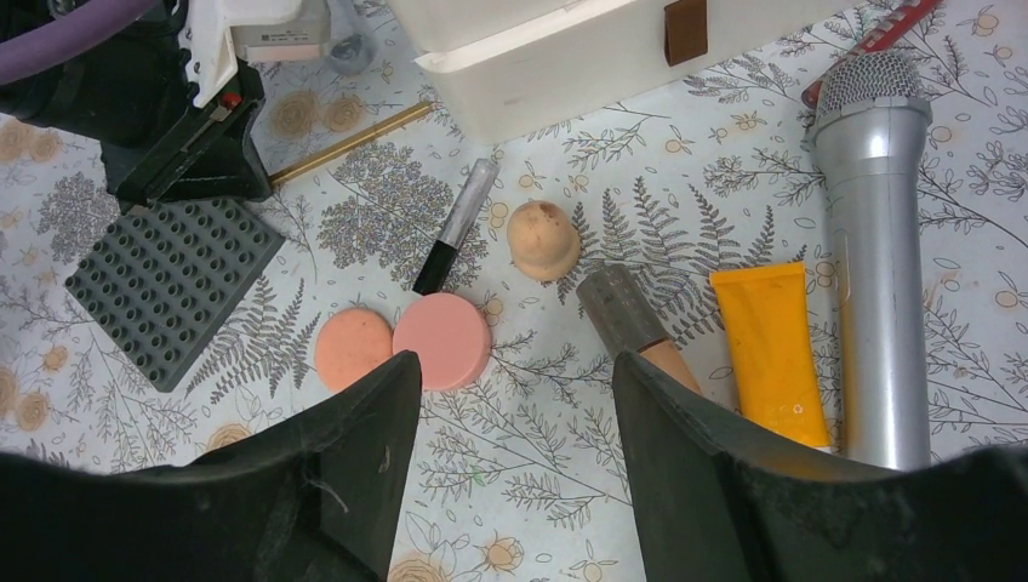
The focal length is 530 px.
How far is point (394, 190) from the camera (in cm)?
34.2
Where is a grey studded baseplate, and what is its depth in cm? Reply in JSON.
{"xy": [161, 279], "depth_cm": 35.9}
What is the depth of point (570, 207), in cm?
31.0
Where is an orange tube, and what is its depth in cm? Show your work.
Position in the image: (761, 296)
Edges: (734, 365), (811, 353)
Size in the image = sqrt((811 - 734)^2 + (365 - 353)^2) = 78 px
Actual size: about 3.5 cm
Distance = focal length * actual size / size in the image = 530 * 3.5 / 78 = 23.8 cm
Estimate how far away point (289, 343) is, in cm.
33.5
